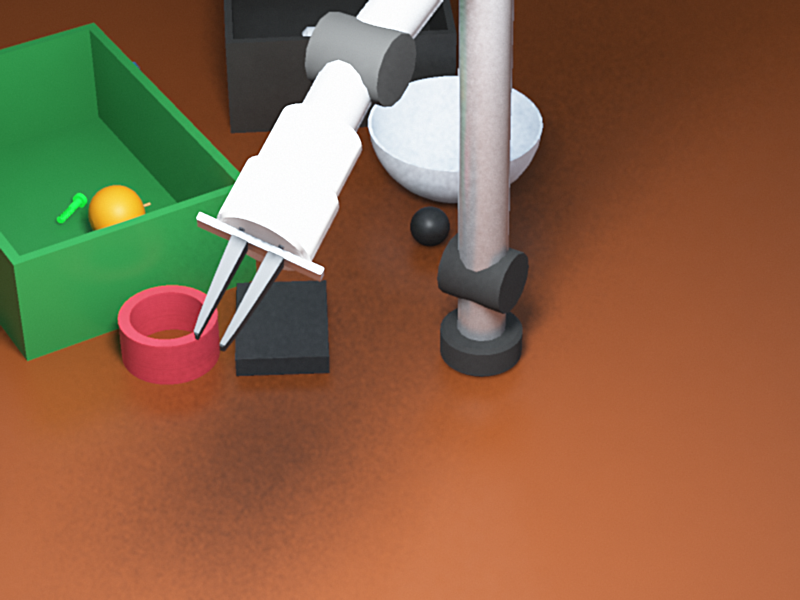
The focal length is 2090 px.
Side to side, the width of the roll of tape is about 0.1 metres.
In this image, the depth of the bolt is roughly 2.3 metres.
